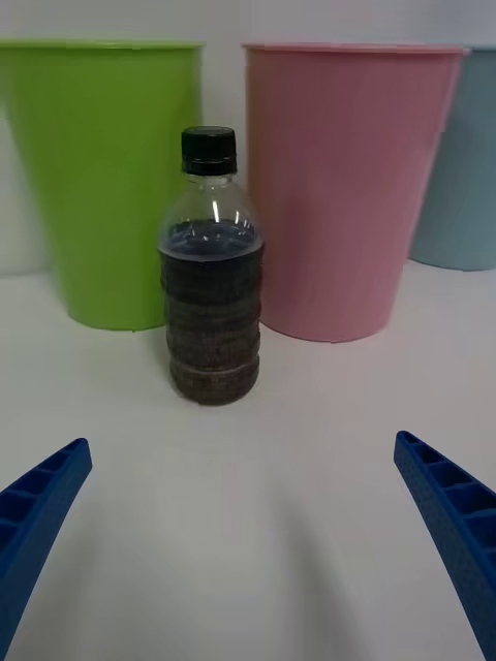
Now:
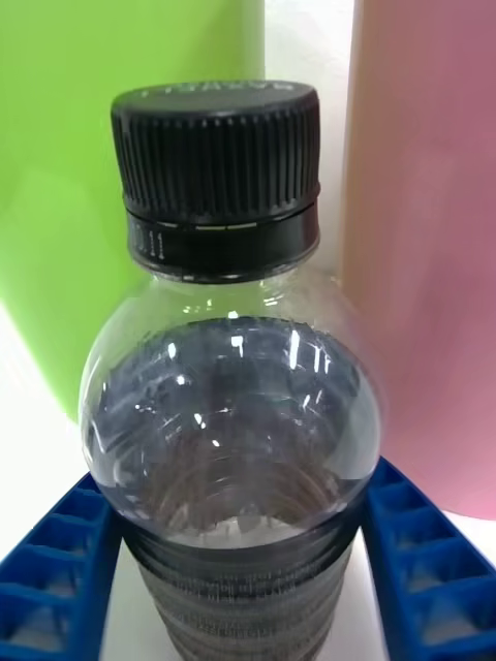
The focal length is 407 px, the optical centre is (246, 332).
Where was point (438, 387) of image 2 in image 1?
[299, 261]
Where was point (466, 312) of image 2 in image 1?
[303, 219]
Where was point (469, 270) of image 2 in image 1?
[300, 198]
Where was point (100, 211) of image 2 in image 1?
[132, 180]
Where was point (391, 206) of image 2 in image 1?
[268, 175]
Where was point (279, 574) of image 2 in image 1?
[236, 292]
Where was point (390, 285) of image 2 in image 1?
[272, 213]
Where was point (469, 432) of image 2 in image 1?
[315, 283]
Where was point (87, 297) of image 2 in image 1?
[118, 229]
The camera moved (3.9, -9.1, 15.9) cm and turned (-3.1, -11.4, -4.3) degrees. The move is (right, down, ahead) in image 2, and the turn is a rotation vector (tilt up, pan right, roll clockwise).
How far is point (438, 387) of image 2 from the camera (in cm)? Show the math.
In image 1: (299, 261)
Lens distortion: small
Without the rotation = (299, 261) rotated by (3.1, 11.4, 4.3) degrees = (392, 242)
Parallax in y = 242 - 387 = -145 px
Pixels from centre = 242 - 332 = -90 px
Depth = (focal length × move down - pixels from centre × move ahead) / parallax = (407 × (-9.1) - (-90) × 15.9) / (-145) = (-3703.7 - (-1431)) / (-145) = -2272.7 / (-145) = 15.7 cm
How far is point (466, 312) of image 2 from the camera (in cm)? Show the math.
In image 1: (303, 219)
Lens distortion: small
Without the rotation = (303, 219) rotated by (3.1, 11.4, 4.3) degrees = (401, 196)
Parallax in y = 196 - 312 = -116 px
Pixels from centre = 196 - 332 = -136 px
Depth = (focal length × move down - pixels from centre × move ahead) / parallax = (407 × (-9.1) - (-136) × 15.9) / (-116) = (-3703.7 - (-2162.4)) / (-116) = -1541.3 / (-116) = 13.3 cm
